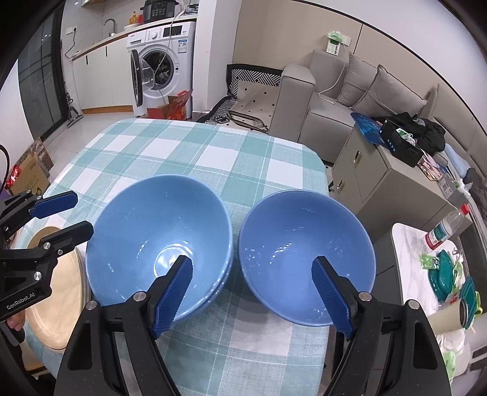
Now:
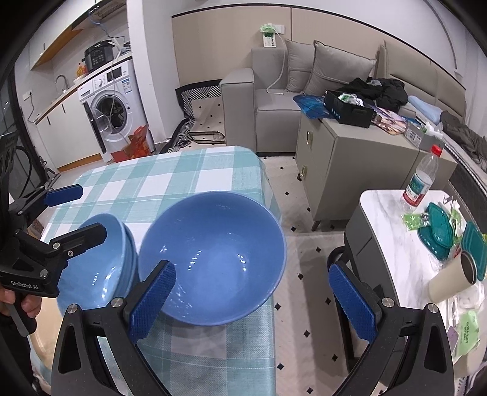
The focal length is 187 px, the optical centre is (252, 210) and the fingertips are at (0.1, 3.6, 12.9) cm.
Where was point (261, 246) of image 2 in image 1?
[347, 255]
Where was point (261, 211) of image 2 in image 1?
[354, 223]
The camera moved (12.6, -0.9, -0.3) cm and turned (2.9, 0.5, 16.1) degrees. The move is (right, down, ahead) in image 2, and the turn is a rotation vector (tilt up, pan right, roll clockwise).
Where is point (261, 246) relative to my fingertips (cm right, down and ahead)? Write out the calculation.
Same point in image 1: (347, 255)
Lens distortion: too large to triangulate
Depth: about 22.3 cm
Right of the camera = (x - centre x) * depth / focal length = (261 - 252) * 22.3 / 187 = 1.1 cm
Down from the camera = (y - centre y) * depth / focal length = (246 - 210) * 22.3 / 187 = 4.3 cm
Offset = (right, down, depth) - fingertips = (1.1, 4.3, 22.3) - (0.1, 3.6, 12.9) = (1.0, 0.7, 9.4) cm
Between the fingers? no
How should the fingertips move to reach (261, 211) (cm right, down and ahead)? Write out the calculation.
Same point in image 1: (354, 223)
Lens distortion: too large to triangulate
Depth: about 22.4 cm
Right of the camera = (x - centre x) * depth / focal length = (261 - 252) * 22.4 / 187 = 1.1 cm
Down from the camera = (y - centre y) * depth / focal length = (211 - 210) * 22.4 / 187 = 0.1 cm
Offset = (right, down, depth) - fingertips = (1.1, 0.1, 22.4) - (0.1, 3.6, 12.9) = (1.0, -3.5, 9.5) cm
Between the fingers? no
